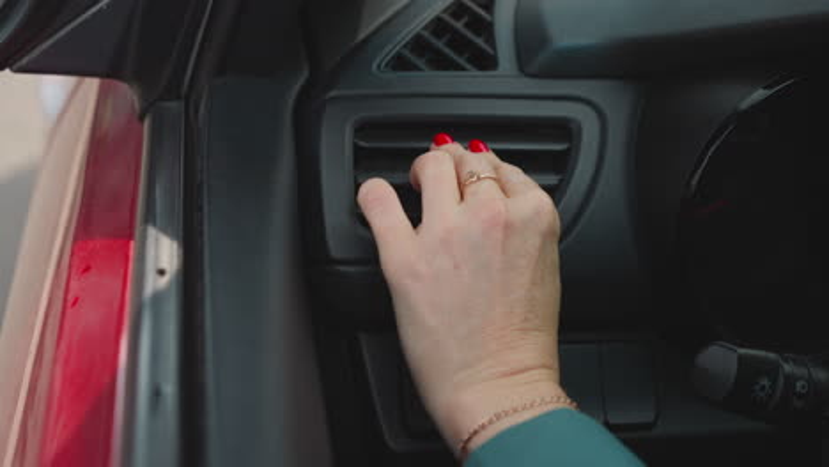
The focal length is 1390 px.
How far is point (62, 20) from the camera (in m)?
0.620
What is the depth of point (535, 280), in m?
0.663
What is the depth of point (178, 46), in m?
0.674
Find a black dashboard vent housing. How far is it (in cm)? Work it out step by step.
Position in the image: (500, 135)
Endpoints: (355, 156), (573, 145)
Apparent span = sqrt((573 - 355)**2 + (156 - 145)**2) = 218 px
Physical span ~ 11.8 cm
Depth = focal length * physical span / apparent span = 1390 * 11.8 / 218 = 75.2 cm
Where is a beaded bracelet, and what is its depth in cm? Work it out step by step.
Position in the image: (509, 414)
Endpoints: (459, 446), (567, 397)
Apparent span = sqrt((567 - 459)**2 + (446 - 397)**2) = 119 px
Physical span ~ 5.4 cm
Depth = focal length * physical span / apparent span = 1390 * 5.4 / 119 = 63.1 cm
